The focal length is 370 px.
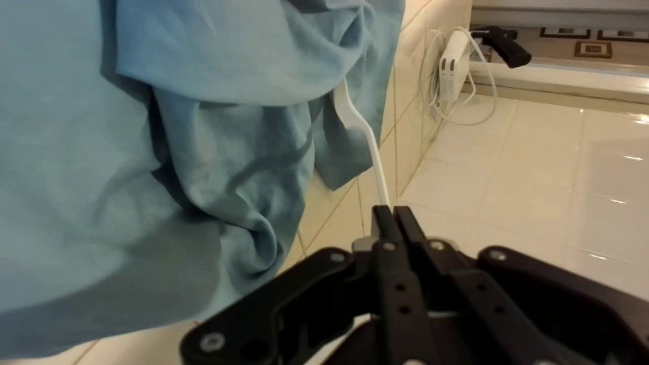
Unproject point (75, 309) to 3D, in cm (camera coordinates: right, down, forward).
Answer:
(-8.3, 4.1, 12.3)

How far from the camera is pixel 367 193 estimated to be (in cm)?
45.8

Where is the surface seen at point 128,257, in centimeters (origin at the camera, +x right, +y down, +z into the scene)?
(-7.5, 2.7, 14.1)

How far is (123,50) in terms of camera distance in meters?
0.128

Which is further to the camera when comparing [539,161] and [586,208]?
[539,161]

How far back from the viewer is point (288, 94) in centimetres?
15.9

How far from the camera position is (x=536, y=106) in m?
0.740

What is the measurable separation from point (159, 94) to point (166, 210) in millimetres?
56

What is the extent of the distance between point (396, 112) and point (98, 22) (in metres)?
0.386

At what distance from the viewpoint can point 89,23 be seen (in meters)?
0.125

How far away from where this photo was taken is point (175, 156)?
0.171 m

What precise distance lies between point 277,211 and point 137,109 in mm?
121

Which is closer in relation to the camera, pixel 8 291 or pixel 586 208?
pixel 8 291

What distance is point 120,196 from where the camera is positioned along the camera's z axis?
0.145 m

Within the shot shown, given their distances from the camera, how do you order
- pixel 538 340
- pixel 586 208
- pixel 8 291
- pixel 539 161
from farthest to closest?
pixel 539 161
pixel 586 208
pixel 8 291
pixel 538 340

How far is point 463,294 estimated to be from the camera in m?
0.095

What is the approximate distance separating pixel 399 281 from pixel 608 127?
0.754 meters

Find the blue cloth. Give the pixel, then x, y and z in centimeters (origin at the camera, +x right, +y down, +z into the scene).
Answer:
(203, 137), at (-5.8, -2.3, 17.5)
